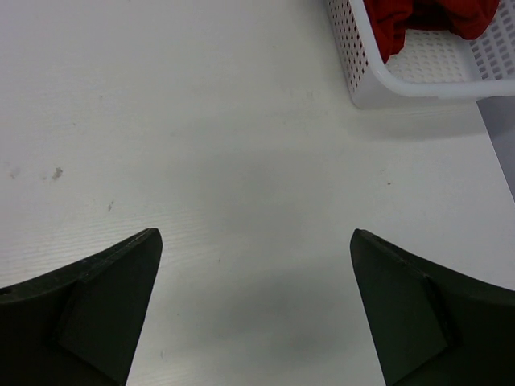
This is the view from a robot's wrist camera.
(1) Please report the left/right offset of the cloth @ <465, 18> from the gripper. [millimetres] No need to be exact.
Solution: 254 mm right
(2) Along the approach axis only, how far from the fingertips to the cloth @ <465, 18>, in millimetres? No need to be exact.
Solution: about 328 mm
